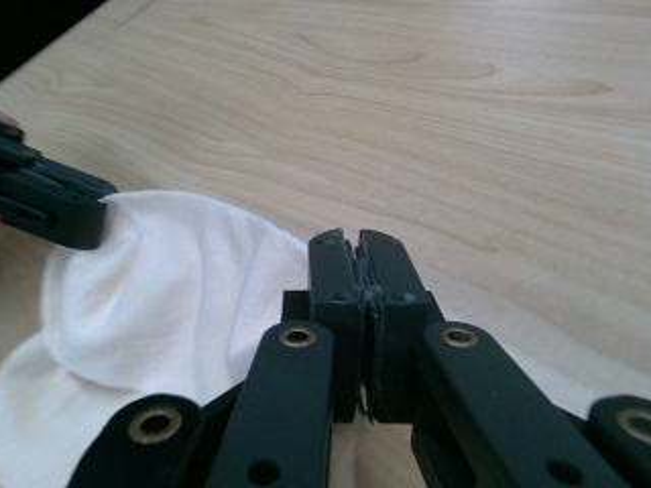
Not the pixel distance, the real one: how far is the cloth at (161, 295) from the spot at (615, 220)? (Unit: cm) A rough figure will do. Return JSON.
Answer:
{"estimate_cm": 17}
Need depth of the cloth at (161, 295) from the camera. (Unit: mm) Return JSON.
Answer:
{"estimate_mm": 168}
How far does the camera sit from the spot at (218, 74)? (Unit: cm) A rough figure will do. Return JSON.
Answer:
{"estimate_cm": 30}
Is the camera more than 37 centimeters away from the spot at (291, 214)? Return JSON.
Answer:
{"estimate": false}
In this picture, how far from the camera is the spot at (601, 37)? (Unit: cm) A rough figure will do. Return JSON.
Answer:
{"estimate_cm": 21}
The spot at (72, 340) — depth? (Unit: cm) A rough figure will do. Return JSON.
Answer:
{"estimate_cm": 18}
